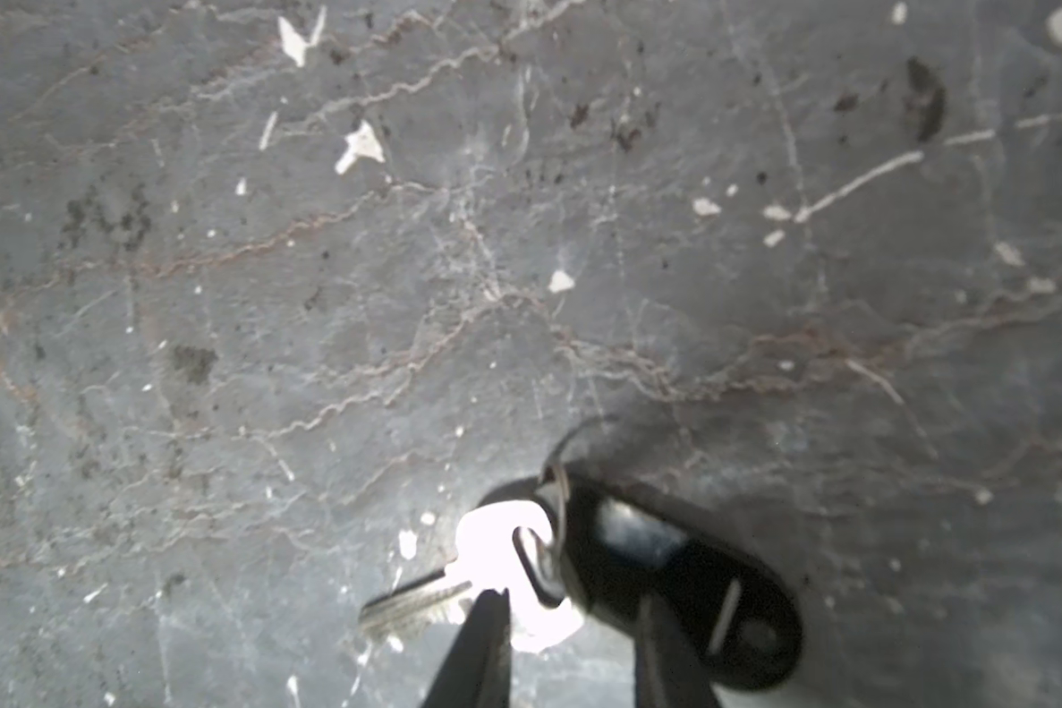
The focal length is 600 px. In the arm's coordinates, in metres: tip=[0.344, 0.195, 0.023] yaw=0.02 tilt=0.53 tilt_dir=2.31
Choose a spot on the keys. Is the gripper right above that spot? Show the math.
Keys: at (678, 575)
Where the gripper would land: (587, 580)
Offset right in the image ≈ 0.016 m
Offset up in the image ≈ 0.004 m
Image right, in the arm's axes = (cos(yaw), sin(yaw)) = (cos(0.02), sin(0.02)) = (1.000, 0.020)
Image up, in the arm's axes = (-sin(yaw), cos(yaw)) = (-0.020, 1.000)
Move = offset right * image right + offset up * image up = 0.016 * (1.000, 0.020) + 0.004 * (-0.020, 1.000) = (0.016, 0.004) m
Target = tip + move = (0.344, 0.195) + (0.016, 0.004) = (0.360, 0.199) m
Distance to move = sqrt(0.016^2 + 0.004^2) = 0.016 m
Lined up (within 0.02 m)? 0.016 < 0.02, so yes
